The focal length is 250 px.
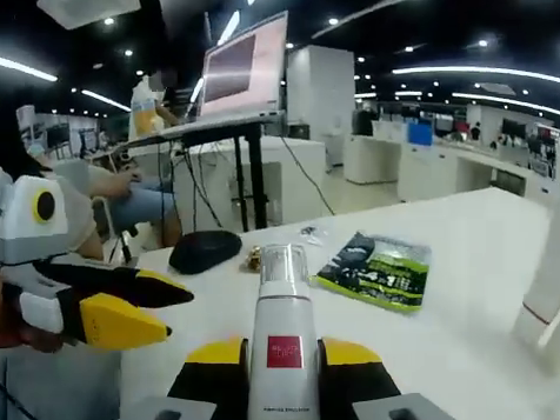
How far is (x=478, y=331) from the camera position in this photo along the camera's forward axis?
0.160 m

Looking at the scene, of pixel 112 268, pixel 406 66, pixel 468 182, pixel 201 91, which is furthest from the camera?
pixel 406 66

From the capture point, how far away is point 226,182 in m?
1.708

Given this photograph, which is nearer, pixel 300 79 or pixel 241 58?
pixel 241 58

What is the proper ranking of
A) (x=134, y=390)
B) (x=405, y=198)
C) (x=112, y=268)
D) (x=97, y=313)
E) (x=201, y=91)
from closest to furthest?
(x=97, y=313) < (x=134, y=390) < (x=112, y=268) < (x=201, y=91) < (x=405, y=198)

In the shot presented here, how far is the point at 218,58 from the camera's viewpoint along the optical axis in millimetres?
594

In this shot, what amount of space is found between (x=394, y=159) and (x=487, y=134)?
2959mm

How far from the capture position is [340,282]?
0.836 ft

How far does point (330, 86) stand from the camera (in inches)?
167.26

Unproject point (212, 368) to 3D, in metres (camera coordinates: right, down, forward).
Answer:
(-0.025, 0.056, 0.074)

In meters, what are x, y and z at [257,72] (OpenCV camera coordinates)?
(-0.051, -0.305, 0.489)

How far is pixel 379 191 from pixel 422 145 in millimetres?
883

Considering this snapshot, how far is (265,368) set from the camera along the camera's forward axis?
85mm

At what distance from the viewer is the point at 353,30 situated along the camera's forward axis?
337.0cm

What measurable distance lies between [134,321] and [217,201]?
5.421 ft

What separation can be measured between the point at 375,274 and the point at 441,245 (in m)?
0.152

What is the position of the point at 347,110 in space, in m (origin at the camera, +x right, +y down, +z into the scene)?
(1.291, -1.959, 4.439)

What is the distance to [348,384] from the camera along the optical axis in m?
0.065

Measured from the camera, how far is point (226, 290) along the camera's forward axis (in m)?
0.251

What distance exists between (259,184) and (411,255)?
0.496m

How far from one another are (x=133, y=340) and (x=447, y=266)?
1.123 feet

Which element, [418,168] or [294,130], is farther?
[294,130]

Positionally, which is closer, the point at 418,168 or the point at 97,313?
the point at 97,313
